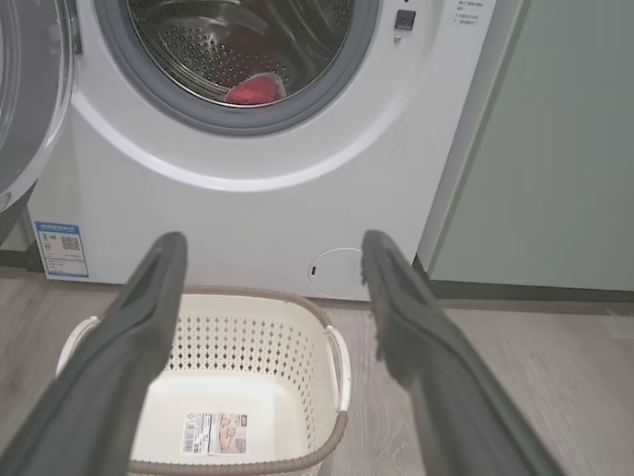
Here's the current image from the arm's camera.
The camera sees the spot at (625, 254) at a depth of 0.798 m.
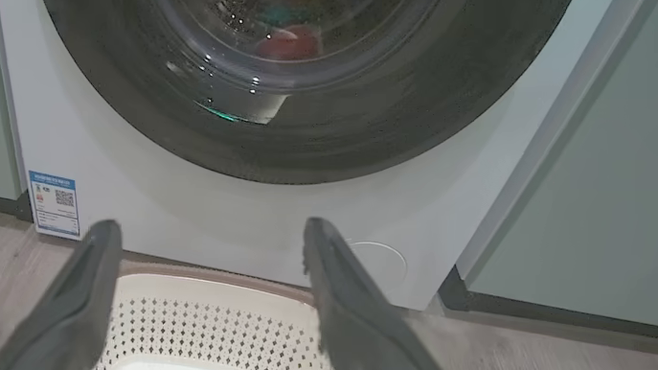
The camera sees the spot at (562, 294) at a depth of 0.747 m.
